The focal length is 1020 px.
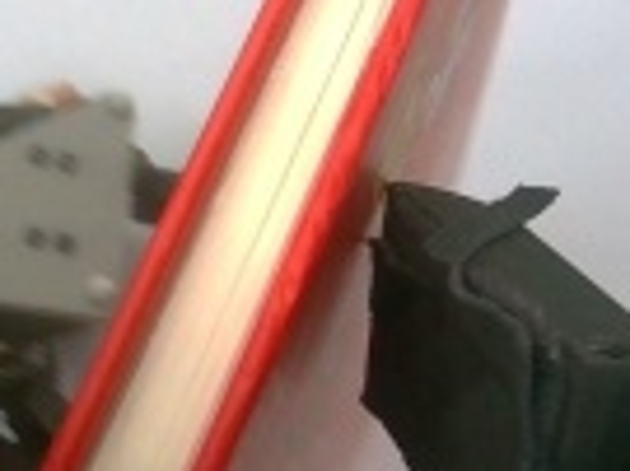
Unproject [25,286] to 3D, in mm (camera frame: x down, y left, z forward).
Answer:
(11, 60, 206)

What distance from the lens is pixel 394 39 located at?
88 mm

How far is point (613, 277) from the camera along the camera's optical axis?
0.324 meters

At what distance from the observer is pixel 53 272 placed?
0.211 m

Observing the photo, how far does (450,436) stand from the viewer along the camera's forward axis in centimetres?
8.9

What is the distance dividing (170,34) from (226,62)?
2.8cm

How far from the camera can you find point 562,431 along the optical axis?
77 mm

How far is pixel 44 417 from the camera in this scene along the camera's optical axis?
26.0cm

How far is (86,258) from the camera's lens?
21.5cm

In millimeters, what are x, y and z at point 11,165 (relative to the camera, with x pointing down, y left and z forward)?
(-15, 65, 214)

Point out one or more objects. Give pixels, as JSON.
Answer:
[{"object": "book", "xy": [282, 188]}]

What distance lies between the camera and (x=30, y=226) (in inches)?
8.33
